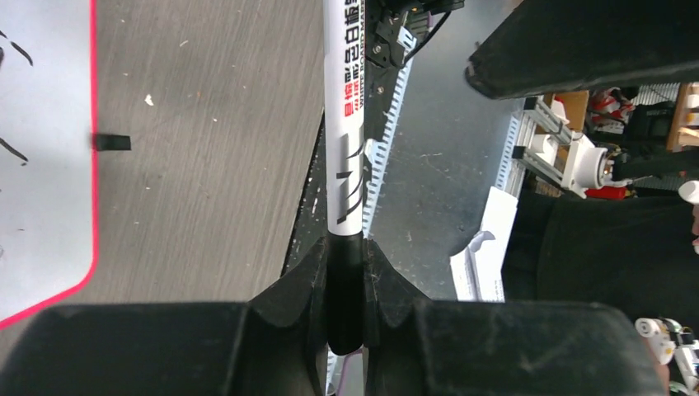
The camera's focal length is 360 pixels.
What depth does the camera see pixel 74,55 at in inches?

10.3 in

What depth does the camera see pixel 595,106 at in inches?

124.3 in

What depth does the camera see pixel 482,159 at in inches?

28.4 in

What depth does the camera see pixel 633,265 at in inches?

31.5 in

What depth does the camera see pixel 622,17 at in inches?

3.9 in

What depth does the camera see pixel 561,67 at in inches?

4.0 in

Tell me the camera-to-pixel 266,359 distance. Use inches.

2.0 in

